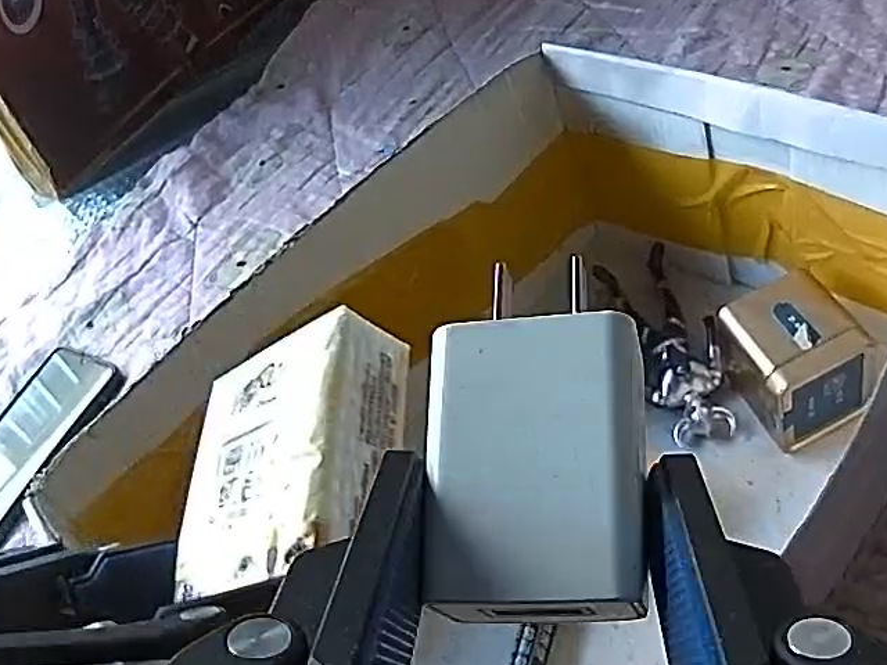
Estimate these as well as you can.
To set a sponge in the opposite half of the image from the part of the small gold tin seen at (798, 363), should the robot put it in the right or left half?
left
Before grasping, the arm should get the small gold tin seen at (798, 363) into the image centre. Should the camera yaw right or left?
right
